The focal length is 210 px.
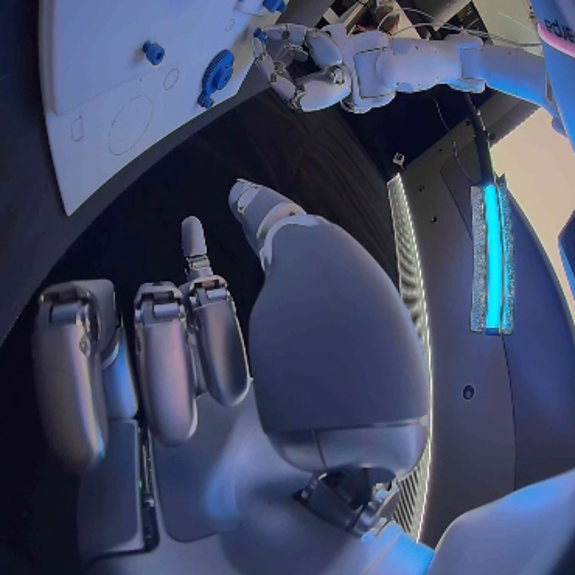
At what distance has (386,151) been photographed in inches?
105.33

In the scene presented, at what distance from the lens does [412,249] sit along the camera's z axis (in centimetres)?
225.5

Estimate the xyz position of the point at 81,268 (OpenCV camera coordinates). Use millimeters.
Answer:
(-274, -14, 193)

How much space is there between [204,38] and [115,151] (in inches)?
5.70

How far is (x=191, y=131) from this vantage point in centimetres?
36.4

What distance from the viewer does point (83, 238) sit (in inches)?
7.59

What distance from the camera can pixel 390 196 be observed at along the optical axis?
2.794 m

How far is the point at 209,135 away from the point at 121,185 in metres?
0.256

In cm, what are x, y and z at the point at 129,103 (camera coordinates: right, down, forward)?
(-14.5, -13.8, 12.7)

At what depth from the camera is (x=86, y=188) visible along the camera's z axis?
0.142 metres

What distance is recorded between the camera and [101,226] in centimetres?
21.7

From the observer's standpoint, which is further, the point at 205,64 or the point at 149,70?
the point at 205,64

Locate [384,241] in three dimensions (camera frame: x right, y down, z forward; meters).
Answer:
(1.020, -0.361, 2.063)

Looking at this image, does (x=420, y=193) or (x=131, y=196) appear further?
(x=420, y=193)

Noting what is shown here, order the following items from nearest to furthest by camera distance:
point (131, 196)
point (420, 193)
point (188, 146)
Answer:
point (131, 196) < point (188, 146) < point (420, 193)

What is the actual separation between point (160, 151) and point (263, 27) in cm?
24.5

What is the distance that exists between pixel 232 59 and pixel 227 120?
0.942 ft

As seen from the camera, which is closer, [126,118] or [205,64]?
[126,118]

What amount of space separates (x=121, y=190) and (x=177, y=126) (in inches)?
4.79

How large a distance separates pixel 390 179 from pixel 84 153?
11.711 feet

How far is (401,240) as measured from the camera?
239.3 cm

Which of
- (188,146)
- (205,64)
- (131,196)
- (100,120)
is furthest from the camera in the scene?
(188,146)

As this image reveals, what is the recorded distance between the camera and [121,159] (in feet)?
0.576
